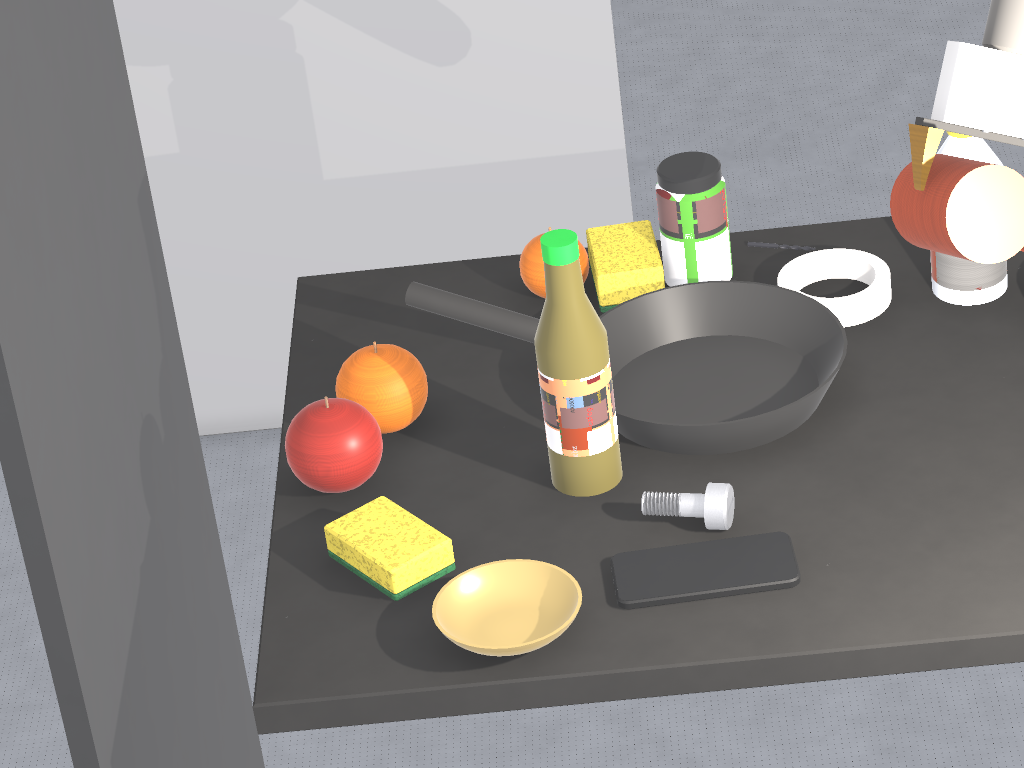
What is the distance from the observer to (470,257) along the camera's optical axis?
4222mm

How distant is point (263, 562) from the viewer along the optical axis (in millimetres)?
4086

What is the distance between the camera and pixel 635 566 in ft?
7.958

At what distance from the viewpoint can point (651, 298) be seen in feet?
8.916

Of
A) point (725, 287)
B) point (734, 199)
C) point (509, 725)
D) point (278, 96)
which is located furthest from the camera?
point (734, 199)

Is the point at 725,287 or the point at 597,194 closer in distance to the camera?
the point at 725,287

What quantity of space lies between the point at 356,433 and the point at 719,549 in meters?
0.328

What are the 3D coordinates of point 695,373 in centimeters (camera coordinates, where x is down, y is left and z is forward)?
(-0.9, -16.2, 267.2)

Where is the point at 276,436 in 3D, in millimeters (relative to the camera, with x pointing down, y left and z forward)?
(75, 338, 4355)

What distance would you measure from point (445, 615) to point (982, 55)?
1.969 feet

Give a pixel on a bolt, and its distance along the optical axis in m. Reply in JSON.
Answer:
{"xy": [695, 505], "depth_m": 2.461}

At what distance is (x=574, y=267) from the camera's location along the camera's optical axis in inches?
96.10

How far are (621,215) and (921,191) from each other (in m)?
1.939

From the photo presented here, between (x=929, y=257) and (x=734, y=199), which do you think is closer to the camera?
(x=929, y=257)

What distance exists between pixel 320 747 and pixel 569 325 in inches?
54.92

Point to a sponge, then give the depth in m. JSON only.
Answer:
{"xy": [389, 548], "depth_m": 2.447}

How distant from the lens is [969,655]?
2321mm

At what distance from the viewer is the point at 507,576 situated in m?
2.418

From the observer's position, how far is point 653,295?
2718 millimetres
